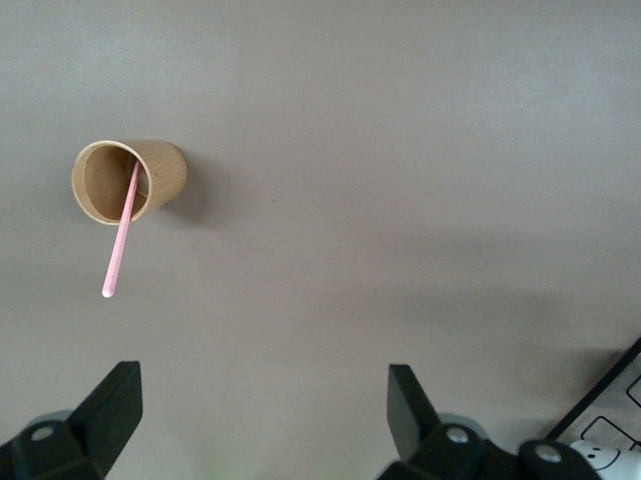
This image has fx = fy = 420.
<question>The tan cup sits toward which compass direction, east or west, if this photo was taken with the camera level and looking south?</question>
<answer>east</answer>
<question>Moving the tan cup the least distance sideways to touch a side border, which border, left or right, would it touch?</question>
<answer>left</answer>
